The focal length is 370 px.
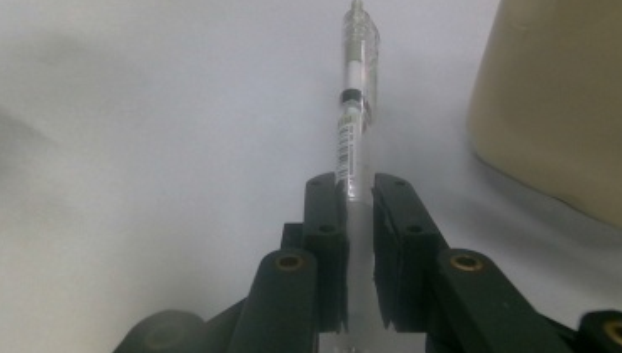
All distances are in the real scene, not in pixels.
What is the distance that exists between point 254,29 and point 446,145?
13.4 cm

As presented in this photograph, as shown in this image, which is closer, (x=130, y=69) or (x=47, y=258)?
(x=47, y=258)

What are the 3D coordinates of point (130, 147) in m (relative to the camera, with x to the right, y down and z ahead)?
(-0.089, -0.015, 0.184)

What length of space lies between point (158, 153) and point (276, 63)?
0.257 ft

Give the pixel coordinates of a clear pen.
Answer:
[353, 123]

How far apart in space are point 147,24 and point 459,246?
0.752ft

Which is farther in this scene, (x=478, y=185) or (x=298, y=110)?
(x=298, y=110)

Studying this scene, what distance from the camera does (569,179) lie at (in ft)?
0.391

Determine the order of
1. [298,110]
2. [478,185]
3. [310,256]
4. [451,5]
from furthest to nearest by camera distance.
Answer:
[451,5], [298,110], [478,185], [310,256]

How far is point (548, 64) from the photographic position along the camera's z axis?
0.095 m

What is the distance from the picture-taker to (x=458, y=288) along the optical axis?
60 millimetres

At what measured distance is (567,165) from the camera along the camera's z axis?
115mm

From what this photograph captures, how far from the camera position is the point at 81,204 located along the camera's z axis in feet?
0.554

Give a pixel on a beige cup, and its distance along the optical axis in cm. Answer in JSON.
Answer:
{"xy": [587, 98], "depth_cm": 9.4}

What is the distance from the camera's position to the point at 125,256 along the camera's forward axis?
15.1 cm

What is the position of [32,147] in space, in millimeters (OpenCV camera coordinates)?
(-144, -15, 193)

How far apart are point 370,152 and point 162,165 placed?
0.113 m

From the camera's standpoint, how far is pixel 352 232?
0.089m

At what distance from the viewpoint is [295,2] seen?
22.9 cm
